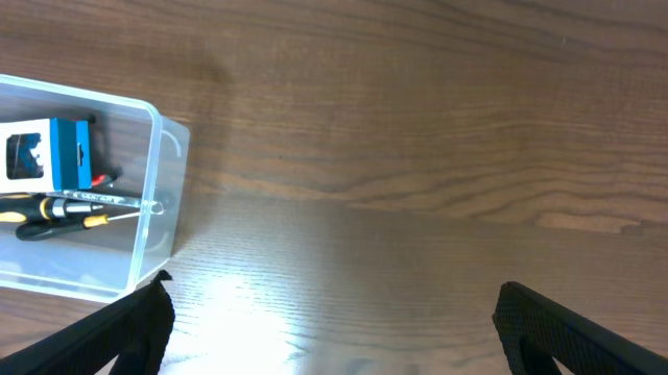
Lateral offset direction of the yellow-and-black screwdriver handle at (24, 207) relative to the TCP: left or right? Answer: left
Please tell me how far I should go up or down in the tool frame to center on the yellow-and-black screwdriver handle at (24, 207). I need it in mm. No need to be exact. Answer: Move 103 mm down.
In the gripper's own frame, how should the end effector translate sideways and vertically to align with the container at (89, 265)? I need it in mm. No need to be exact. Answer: It's 290 mm left and 181 mm down.
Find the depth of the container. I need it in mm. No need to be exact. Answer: 400 mm from the camera.
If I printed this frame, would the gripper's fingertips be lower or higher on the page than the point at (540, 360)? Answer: In the frame, the gripper's fingertips appear higher than the point at (540, 360).
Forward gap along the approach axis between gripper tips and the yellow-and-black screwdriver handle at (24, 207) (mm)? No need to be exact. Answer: 249 mm forward.
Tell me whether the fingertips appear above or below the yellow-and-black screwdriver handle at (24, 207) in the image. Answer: In the image, the fingertips are below the yellow-and-black screwdriver handle at (24, 207).
